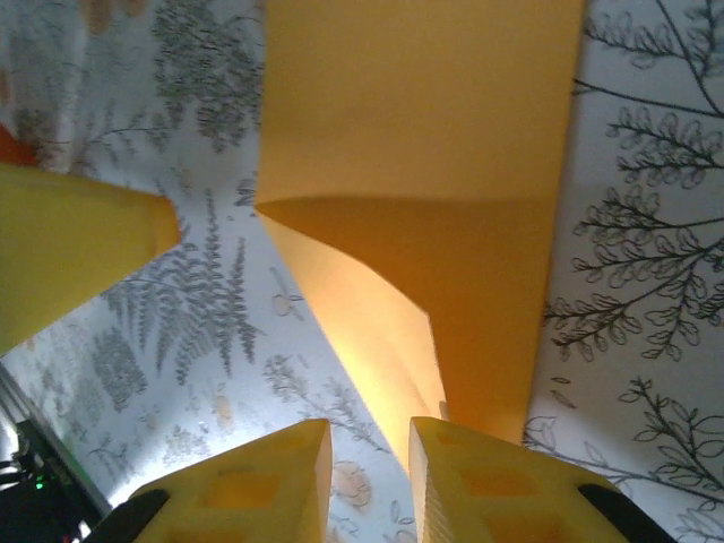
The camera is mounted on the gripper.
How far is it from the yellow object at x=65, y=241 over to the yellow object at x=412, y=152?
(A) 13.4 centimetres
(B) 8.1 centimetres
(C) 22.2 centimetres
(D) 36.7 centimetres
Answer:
(B) 8.1 centimetres
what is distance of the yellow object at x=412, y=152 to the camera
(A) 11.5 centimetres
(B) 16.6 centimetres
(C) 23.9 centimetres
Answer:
(A) 11.5 centimetres
